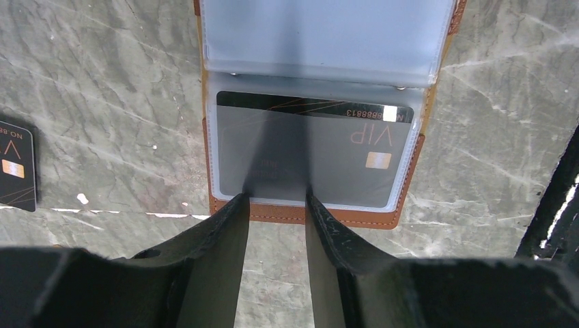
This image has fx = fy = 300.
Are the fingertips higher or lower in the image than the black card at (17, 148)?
The fingertips are lower in the image.

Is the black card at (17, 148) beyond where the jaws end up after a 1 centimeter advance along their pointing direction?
yes

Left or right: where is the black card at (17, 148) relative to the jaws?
Left, I think.

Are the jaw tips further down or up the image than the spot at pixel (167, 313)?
The jaw tips are further up in the image.

